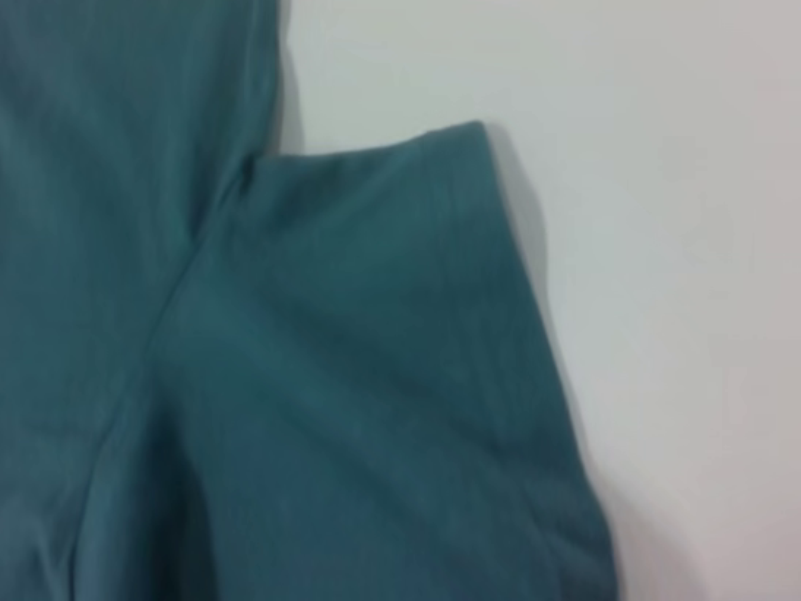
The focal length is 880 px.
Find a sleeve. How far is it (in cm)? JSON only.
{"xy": [351, 348], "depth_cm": 25.3}
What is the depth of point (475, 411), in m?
0.235
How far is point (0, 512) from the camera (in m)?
0.264
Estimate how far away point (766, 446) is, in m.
0.205
